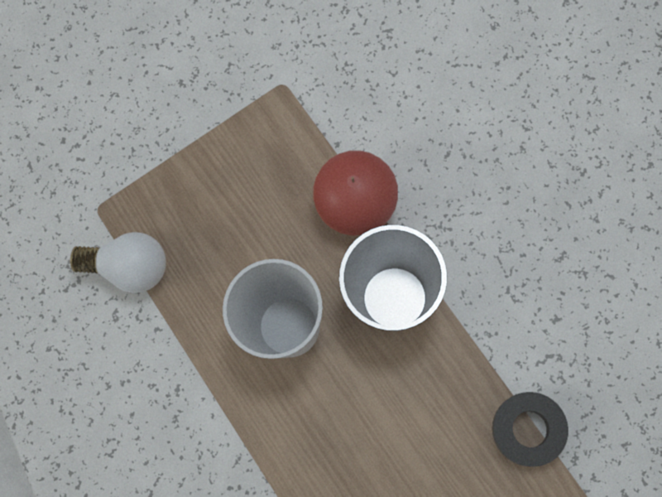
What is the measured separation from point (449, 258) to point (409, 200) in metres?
0.07

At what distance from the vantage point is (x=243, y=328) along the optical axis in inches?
31.32

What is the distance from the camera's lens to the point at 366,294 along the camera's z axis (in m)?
0.85

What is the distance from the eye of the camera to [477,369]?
83.3cm

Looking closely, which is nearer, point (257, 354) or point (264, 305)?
point (257, 354)

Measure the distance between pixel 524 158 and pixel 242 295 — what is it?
0.31 meters

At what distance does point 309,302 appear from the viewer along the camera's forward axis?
83.4cm

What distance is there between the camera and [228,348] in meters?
0.86

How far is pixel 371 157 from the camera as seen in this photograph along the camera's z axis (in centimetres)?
82.4

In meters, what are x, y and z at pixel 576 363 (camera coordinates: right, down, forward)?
(0.225, 0.105, 0.829)

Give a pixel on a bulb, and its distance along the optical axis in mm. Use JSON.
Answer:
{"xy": [123, 262], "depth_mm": 827}

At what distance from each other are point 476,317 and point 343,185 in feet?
0.58

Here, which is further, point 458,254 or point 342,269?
point 458,254

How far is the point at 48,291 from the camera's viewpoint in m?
0.89

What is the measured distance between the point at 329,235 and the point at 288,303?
77mm

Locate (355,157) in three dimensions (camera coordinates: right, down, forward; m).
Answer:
(0.022, -0.082, 0.820)

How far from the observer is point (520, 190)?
87.1cm

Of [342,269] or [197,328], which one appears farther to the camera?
[197,328]
